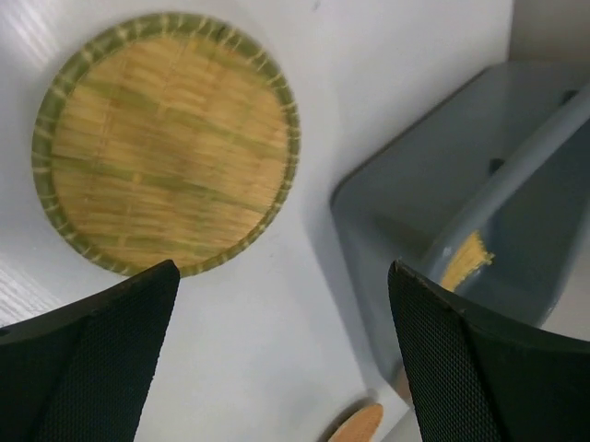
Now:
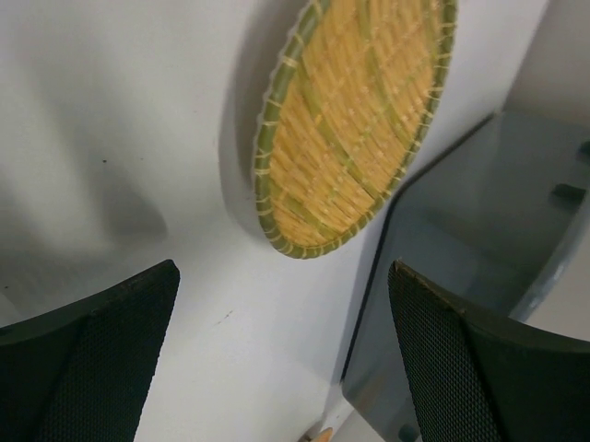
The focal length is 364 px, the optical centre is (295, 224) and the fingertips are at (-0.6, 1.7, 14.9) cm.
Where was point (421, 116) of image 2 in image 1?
[286, 131]
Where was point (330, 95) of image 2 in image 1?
[139, 157]
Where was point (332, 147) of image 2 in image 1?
[176, 188]
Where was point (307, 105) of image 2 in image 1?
[109, 175]
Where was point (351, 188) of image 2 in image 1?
[226, 211]
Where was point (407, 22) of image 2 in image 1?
[201, 74]
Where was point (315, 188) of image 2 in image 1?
[172, 223]
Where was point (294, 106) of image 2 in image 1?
[88, 183]
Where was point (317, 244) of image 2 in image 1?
[194, 264]
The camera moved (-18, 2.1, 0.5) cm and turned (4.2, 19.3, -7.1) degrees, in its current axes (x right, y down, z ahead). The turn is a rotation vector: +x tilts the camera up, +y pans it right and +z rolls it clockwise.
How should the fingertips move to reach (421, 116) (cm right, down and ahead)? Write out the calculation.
In image 1: (286, 131)
Lens distortion: small
With the camera's turn undone = (286, 131) rotated by (-4.2, -19.3, 7.1) degrees = (170, 146)
Parallax in x = 170 - 421 = -251 px
Pixels from centre = 170 - 295 = -125 px
Depth = (focal length · move right - pixels from centre · move ahead) / parallax = (364 · (-18) - (-125) · 0.5) / (-251) = (-6552 - (-62.5)) / (-251) = -6489.5 / (-251) = 25.9 cm
Right of the camera ≈ 9.1 cm
Down from the camera ≈ -7.8 cm
From the fingertips = (right, down, depth) - fingertips = (9.1, -7.8, 25.9) - (-0.6, 1.7, 14.9) = (9.7, -9.5, 11.0) cm
If I closed now, would that point be between the fingertips? no
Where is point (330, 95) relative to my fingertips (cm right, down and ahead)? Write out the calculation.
In image 1: (139, 157)
Lens distortion: small
With the camera's turn undone = (139, 157) rotated by (-4.2, -19.3, 7.1) degrees = (-23, 140)
Parallax in x = -23 - 330 = -353 px
Pixels from centre = -23 - 295 = -318 px
Depth = (focal length · move right - pixels from centre · move ahead) / parallax = (364 · (-18) - (-318) · 0.5) / (-353) = (-6552 - (-159)) / (-353) = -6393 / (-353) = 18.1 cm
Right of the camera = (x - centre x) · depth / focal length = (330 - 295) · 18.1 / 364 = 1.7 cm
Down from the camera = (y - centre y) · depth / focal length = (95 - 224) · 18.1 / 364 = -6.4 cm
From the fingertips = (right, down, depth) - fingertips = (1.7, -6.4, 18.1) - (-0.6, 1.7, 14.9) = (2.3, -8.1, 3.2) cm
If I closed now, would that point be between the fingertips? no
